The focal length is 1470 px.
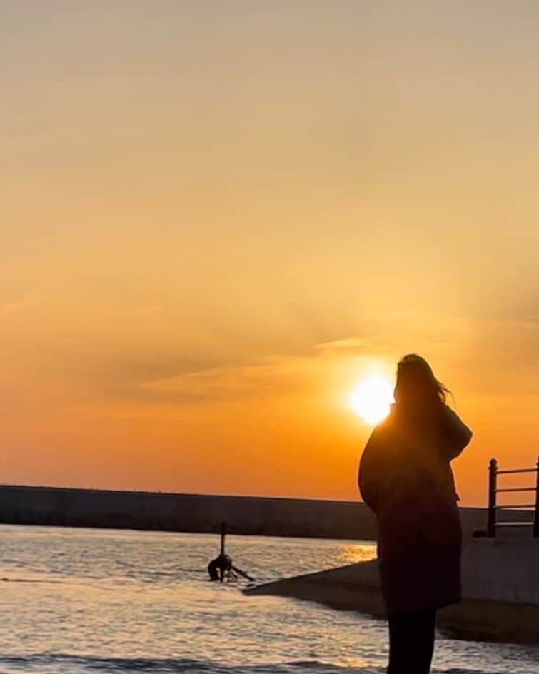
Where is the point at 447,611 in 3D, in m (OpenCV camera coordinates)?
(2.68, 4.14, 22.07)

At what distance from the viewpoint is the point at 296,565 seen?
208 ft

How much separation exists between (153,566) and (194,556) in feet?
51.3

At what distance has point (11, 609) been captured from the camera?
23.8 m

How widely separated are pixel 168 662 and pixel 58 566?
32007 mm

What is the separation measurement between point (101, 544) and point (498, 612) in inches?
2298

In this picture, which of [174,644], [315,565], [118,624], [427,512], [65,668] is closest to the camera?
[427,512]

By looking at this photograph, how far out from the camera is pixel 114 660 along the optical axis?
15.1m

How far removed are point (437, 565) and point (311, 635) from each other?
1195 cm

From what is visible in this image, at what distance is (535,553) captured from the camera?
1982cm

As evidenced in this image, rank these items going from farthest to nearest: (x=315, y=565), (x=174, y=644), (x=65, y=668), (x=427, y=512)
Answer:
(x=315, y=565), (x=174, y=644), (x=65, y=668), (x=427, y=512)

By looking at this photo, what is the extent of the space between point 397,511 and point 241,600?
2282 cm

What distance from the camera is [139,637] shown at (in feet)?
61.2

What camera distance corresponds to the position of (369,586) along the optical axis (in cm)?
2732

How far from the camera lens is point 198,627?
21.3 metres

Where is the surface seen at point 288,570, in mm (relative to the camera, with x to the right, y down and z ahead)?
(704, 8892, 55824)

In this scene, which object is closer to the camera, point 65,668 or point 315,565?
point 65,668

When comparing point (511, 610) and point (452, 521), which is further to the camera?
point (511, 610)

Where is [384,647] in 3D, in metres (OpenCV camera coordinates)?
(1.40, 3.78, 17.83)

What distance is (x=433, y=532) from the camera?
8.19 meters

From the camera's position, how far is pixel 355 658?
16.0m

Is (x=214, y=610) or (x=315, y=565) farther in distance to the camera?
(x=315, y=565)

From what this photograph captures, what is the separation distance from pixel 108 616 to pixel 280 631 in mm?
3657
